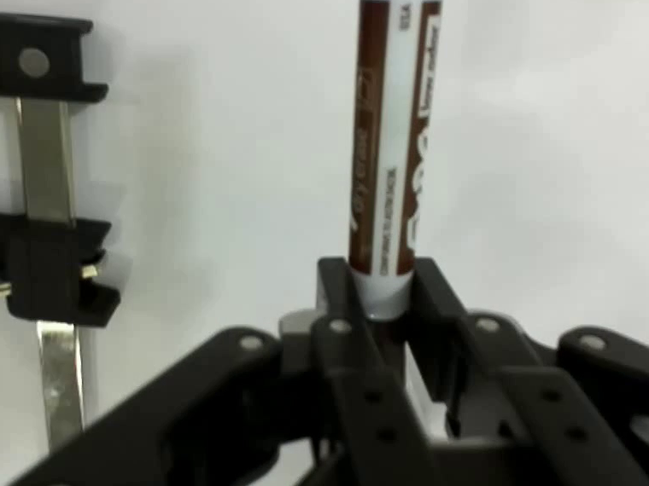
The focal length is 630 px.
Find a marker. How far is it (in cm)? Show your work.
Position in the image: (396, 135)
Opposite edges: (354, 118), (428, 122)
Span in the image = sqrt((428 - 354)^2 + (122 - 118)^2) = 74 px
Actual span ≈ 1.5 cm
Depth = focal length * actual span / span in the image = 630 * 1.5 / 74 = 12.8 cm
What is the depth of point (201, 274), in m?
0.27
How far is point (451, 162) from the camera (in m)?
0.24
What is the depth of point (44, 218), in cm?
23.6
